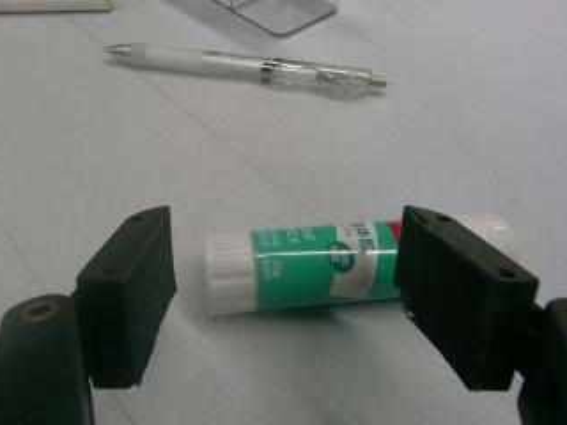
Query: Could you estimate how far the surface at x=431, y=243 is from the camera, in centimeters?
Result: I'd say 8.5 cm.
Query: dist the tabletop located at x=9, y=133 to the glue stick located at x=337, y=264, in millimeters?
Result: About 157 mm.
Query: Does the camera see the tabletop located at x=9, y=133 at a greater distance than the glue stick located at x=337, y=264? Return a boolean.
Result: true
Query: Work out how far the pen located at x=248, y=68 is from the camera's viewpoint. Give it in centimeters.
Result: About 19.8 cm from the camera.
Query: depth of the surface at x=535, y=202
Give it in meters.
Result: Looks like 0.173 m.
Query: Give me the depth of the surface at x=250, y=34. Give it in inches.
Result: Around 9.0 in.
